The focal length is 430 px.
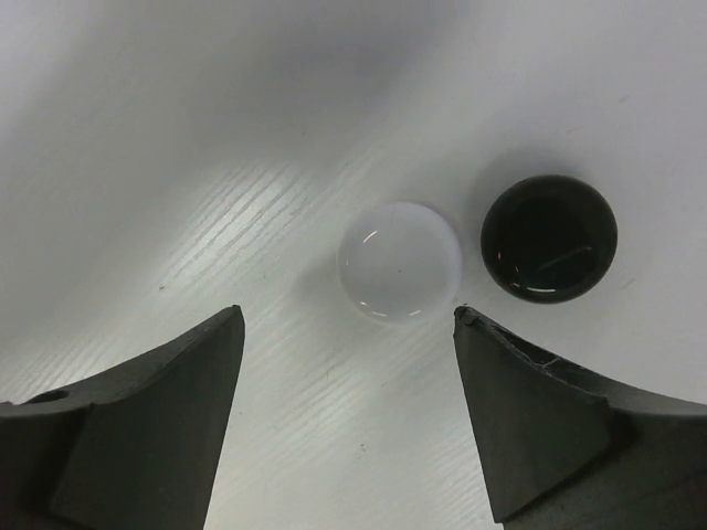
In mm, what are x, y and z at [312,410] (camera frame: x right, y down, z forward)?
(-19, 65, 194)

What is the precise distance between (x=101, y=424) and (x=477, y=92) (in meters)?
0.160

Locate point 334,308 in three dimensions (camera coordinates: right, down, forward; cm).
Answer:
(-0.8, 1.8, 18.4)

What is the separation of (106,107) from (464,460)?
21.6 cm

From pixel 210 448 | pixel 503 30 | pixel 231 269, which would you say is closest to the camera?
pixel 210 448

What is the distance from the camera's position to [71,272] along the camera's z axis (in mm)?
188

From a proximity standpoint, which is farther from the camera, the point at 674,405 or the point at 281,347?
the point at 281,347

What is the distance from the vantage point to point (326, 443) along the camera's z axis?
197 millimetres

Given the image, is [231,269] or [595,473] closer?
[595,473]

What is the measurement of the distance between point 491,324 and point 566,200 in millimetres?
62

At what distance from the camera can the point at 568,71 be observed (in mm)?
161

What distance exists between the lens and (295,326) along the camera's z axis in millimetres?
187

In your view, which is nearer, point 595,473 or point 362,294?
point 595,473

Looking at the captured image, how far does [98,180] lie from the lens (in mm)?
180

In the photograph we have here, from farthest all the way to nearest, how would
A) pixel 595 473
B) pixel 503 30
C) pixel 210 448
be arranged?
pixel 503 30 → pixel 210 448 → pixel 595 473

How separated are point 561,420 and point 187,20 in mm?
183

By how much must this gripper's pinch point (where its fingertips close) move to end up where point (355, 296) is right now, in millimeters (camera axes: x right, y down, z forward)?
(3, -4, 33)

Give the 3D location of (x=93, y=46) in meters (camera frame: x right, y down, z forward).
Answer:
(-0.103, -0.087, 0.170)

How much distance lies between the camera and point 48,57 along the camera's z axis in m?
0.171

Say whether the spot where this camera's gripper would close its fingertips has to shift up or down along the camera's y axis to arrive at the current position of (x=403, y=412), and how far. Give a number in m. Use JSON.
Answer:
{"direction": "down", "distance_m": 0.048}

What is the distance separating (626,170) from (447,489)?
0.516 feet

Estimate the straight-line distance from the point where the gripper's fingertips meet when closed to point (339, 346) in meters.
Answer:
0.042

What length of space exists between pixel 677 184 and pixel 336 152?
0.134 metres

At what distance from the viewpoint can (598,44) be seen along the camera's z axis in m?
0.158

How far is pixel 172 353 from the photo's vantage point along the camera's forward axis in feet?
0.326

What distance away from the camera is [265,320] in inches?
7.38

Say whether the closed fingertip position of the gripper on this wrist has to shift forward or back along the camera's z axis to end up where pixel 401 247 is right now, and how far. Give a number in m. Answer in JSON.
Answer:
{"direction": "forward", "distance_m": 0.026}
